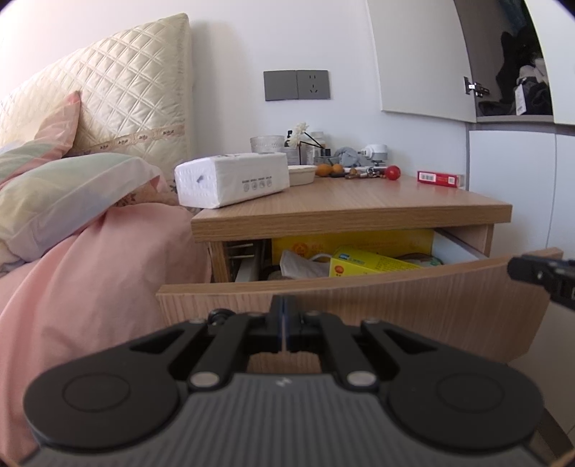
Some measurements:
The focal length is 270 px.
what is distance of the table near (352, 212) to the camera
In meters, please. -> Somewhere near 0.252 meters.
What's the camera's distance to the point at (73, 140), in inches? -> Close to 17.2 inches.
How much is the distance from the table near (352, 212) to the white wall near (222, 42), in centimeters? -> I get 62.3 centimeters.
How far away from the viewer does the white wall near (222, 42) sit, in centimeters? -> The depth is 55.1 centimeters.
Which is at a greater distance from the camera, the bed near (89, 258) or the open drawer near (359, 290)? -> The bed is the farther one.
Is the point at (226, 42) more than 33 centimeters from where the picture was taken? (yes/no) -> yes
